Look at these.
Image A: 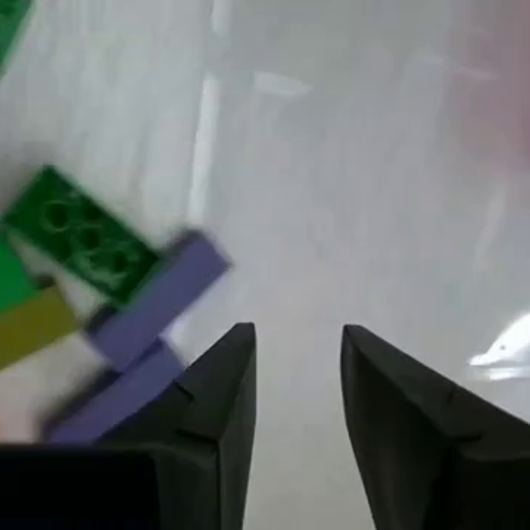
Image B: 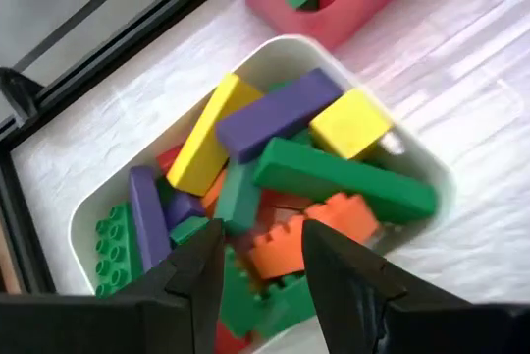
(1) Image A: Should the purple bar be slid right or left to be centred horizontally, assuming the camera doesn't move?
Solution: right
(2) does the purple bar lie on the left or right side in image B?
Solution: left
